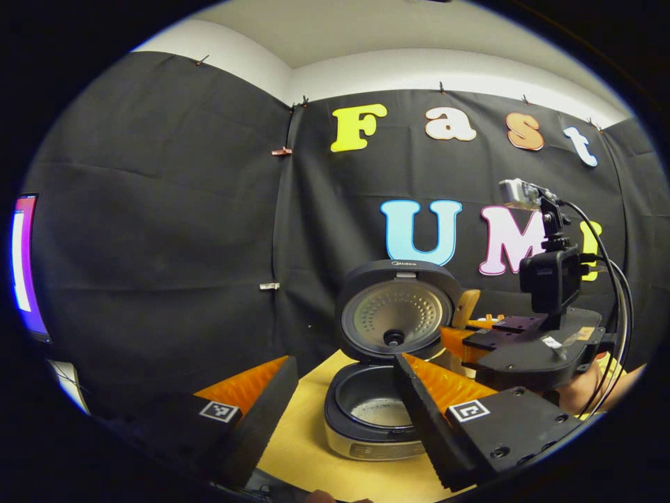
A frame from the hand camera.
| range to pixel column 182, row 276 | 25.8 inches |
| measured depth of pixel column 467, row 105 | 28.5 inches |
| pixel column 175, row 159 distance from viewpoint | 23.0 inches |
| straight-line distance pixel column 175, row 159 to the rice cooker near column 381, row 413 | 41.3 inches |
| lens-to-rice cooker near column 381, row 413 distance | 13.8 inches |
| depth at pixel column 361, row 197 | 37.5 inches |
